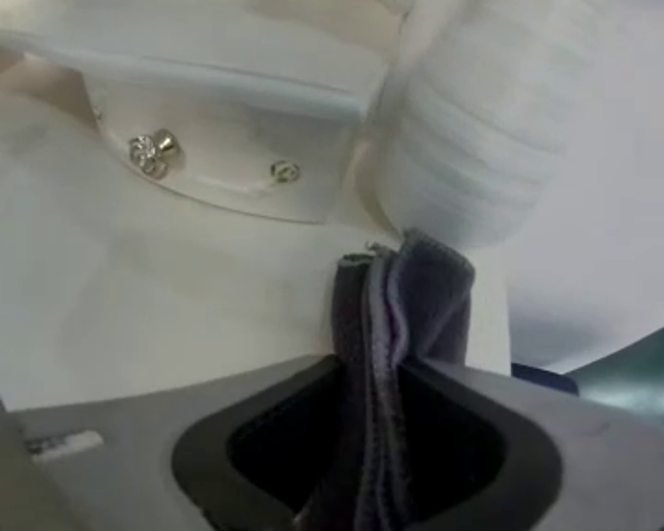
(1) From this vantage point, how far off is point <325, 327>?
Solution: 5.3 inches
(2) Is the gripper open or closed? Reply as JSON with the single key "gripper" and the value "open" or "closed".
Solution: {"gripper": "closed"}
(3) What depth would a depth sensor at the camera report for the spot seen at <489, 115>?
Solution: 3.5 inches
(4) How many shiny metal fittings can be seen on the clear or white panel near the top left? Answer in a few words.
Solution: Two fittings
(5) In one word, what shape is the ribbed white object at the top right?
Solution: Cylindrical
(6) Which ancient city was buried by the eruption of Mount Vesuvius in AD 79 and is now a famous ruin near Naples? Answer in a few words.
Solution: Pompeii
